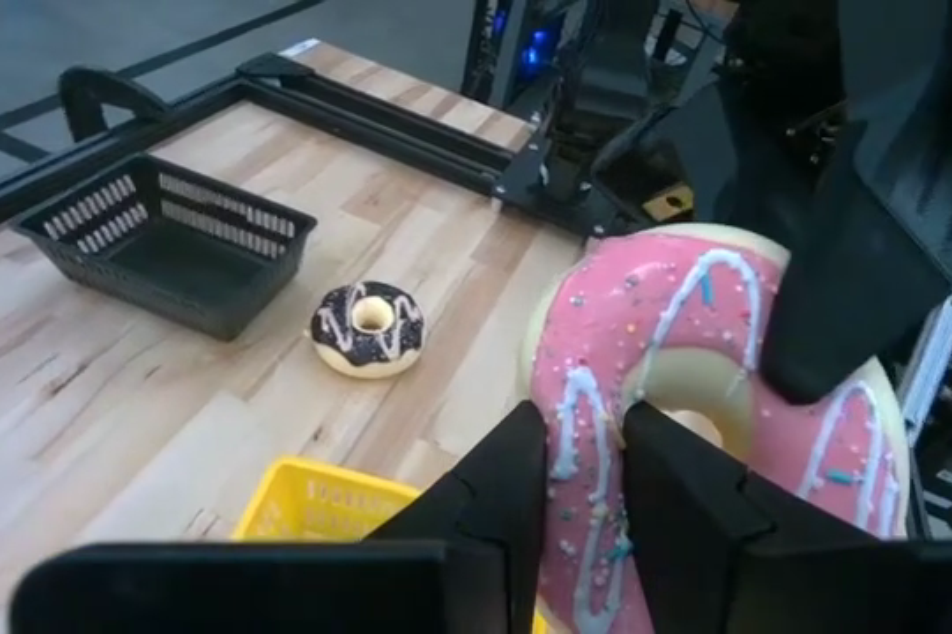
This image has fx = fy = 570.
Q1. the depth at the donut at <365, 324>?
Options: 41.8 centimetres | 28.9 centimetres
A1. 41.8 centimetres

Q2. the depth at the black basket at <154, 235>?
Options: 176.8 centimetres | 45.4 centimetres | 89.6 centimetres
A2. 45.4 centimetres

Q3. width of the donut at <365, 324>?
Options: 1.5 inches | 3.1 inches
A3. 3.1 inches

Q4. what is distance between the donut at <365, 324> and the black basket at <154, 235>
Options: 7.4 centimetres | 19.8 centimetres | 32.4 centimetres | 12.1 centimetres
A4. 19.8 centimetres

